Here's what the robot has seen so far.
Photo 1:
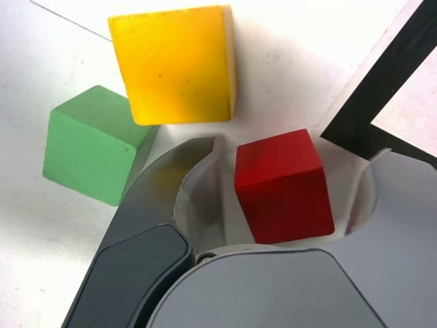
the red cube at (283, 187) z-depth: 5 in.
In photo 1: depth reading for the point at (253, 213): 5 in.
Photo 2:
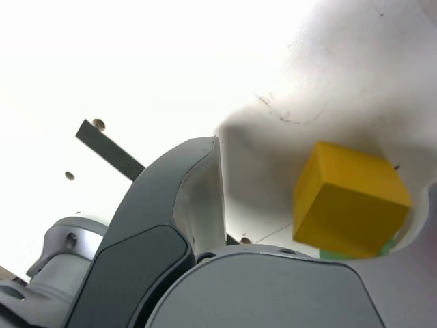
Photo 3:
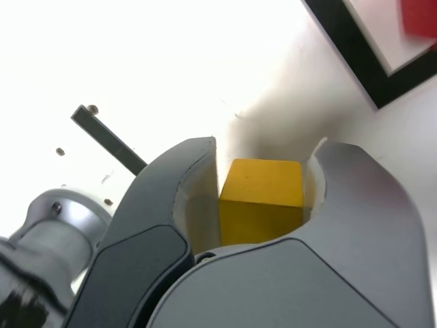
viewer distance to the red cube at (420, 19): 6 in.
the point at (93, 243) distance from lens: 11 in.
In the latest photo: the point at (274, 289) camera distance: 2 in.
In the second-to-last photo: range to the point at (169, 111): 6 in.
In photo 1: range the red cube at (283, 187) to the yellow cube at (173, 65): 3 in.
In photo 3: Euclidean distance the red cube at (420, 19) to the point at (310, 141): 4 in.
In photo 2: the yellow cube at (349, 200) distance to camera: 5 in.
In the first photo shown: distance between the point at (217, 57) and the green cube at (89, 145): 3 in.
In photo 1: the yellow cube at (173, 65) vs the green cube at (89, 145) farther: The green cube.
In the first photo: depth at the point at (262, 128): 6 in.
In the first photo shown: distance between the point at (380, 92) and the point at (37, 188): 9 in.
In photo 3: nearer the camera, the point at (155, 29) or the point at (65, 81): The point at (155, 29).
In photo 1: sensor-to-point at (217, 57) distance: 4 in.
